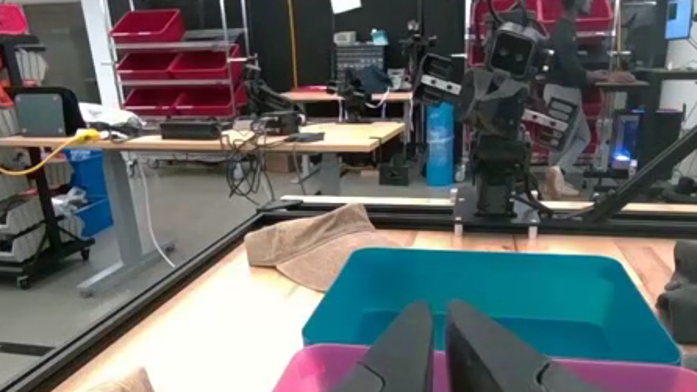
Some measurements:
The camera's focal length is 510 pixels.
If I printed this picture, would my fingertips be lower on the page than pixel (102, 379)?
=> No.
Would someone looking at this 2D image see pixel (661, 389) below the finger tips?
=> Yes.
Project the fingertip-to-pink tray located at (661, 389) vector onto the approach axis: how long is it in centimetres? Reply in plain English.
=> The approach depth from the fingertips to the pink tray located at (661, 389) is about 15.5 cm.
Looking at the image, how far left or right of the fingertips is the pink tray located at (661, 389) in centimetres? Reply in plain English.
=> The left/right gap between the gripper fingers and the pink tray located at (661, 389) measures 14.9 cm right.
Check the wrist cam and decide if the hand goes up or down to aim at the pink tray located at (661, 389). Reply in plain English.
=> To be aimed dead at the pink tray located at (661, 389), I should move in my camera view down.
